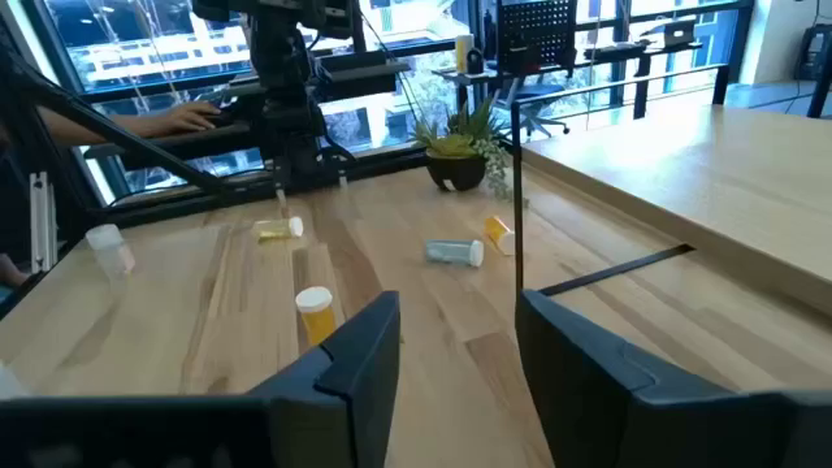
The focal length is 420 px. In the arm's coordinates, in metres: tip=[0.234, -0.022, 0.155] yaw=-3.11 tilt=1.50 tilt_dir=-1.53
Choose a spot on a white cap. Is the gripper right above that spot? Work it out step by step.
White cap: pixel (313, 299)
Going straight down, the gripper lands: below the picture
Error right in the picture ≈ -0.107 m
Error up in the picture ≈ 0.177 m
Picture right, in the arm's axes = (cos(yaw), sin(yaw)) = (cos(-3.11), sin(-3.11)) = (-1.000, -0.032)
Picture up, in the arm's axes = (-sin(yaw), cos(yaw)) = (0.032, -1.000)
Move = error right × picture right + error up × picture up = -0.107 × (-1.000, -0.032) + 0.177 × (0.032, -1.000) = (0.113, -0.174) m
Target = tip + move = (0.234, -0.022) + (0.113, -0.174) = (0.347, -0.196) m
Distance to move = √(0.113² + (-0.174)²) = 0.207 m
Lined up (within 0.02 m)? 0.207 ≥ 0.02, so no
